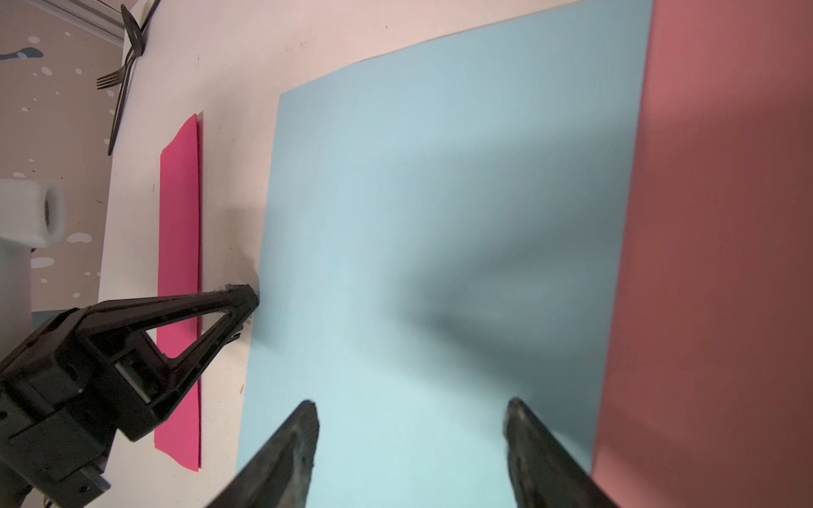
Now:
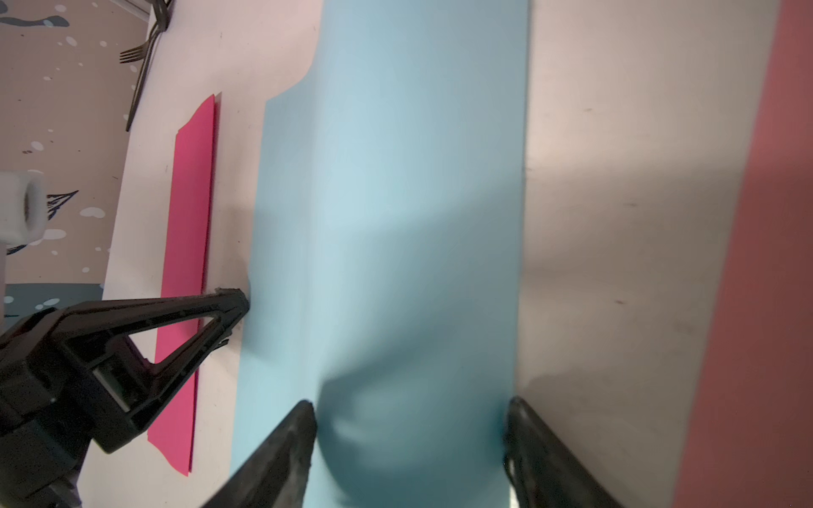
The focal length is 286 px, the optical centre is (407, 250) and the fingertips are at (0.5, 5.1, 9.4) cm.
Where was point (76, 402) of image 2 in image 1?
[101, 394]
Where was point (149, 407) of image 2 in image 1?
[168, 399]
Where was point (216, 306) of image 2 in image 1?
[226, 301]
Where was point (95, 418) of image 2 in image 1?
[118, 408]
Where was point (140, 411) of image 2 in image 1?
[160, 402]
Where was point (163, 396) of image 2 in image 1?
[180, 387]
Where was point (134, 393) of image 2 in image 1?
[154, 385]
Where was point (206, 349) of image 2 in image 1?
[219, 343]
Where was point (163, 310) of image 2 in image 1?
[176, 307]
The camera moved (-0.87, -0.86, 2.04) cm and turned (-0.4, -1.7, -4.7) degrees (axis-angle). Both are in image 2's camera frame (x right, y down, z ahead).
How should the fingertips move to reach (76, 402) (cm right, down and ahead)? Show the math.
Match in image 1: (101, 394)
Lens distortion: small
Without the rotation = (101, 394) rotated by (0.4, 1.7, 4.7) degrees = (109, 363)
Shift in y = 363 - 402 = -39 px
Pixels from centre = 363 - 250 = 113 px
Depth = (focal length * move down - pixels from centre * move ahead) / shift = (286 * (-0.86) - 113 * 2.04) / (-39) = (-245.96 - 230.52) / (-39) = -476.48 / (-39) = 12.2 cm
Right of the camera: about -14.2 cm
Down from the camera: about 6.1 cm
From the fingertips = (right, down, depth) - fingertips = (-14.2, 6.1, 12.2) - (0.5, 5.1, 9.4) = (-14.7, 1.0, 2.8) cm
Between the fingers? no
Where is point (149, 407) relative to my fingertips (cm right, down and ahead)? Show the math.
Match in image 1: (168, 399)
Lens distortion: small
Without the rotation = (168, 399) rotated by (0.4, 1.7, 4.7) degrees = (172, 374)
Shift in y = 374 - 407 = -33 px
Pixels from centre = 374 - 250 = 124 px
Depth = (focal length * move down - pixels from centre * move ahead) / shift = (286 * (-0.86) - 124 * 2.04) / (-33) = (-245.96 - 252.96) / (-33) = -498.92 / (-33) = 15.1 cm
Right of the camera: about -13.7 cm
Down from the camera: about 7.8 cm
From the fingertips = (right, down, depth) - fingertips = (-13.7, 7.8, 15.1) - (0.5, 5.1, 9.4) = (-14.2, 2.7, 5.7) cm
Between the fingers? no
